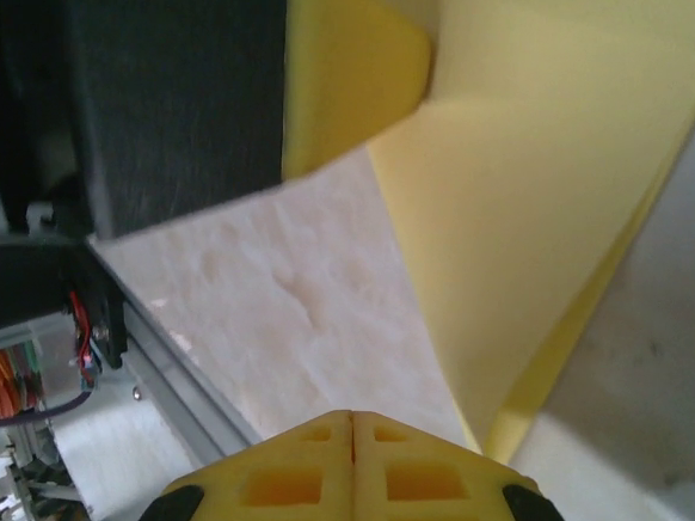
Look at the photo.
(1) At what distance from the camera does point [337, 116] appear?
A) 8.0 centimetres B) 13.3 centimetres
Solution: A
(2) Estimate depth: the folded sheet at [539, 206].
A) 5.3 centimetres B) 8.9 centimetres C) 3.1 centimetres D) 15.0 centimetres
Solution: B
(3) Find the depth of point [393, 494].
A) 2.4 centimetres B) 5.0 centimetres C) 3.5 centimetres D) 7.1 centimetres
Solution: D
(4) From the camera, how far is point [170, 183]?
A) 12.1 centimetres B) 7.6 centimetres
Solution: B
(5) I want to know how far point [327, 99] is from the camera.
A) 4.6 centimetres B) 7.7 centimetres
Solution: B
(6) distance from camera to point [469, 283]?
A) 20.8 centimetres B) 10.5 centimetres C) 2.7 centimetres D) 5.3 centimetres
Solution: B
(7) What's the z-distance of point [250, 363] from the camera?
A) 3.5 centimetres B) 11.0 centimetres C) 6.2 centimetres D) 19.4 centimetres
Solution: D
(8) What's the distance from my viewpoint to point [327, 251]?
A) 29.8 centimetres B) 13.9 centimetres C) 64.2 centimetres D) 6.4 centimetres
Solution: B
